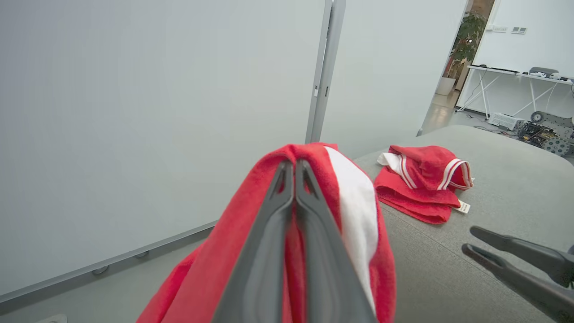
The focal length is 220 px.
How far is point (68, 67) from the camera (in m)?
0.35
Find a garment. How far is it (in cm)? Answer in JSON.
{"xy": [423, 173], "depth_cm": 44.3}
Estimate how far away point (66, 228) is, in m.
0.44
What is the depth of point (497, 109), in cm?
312.4
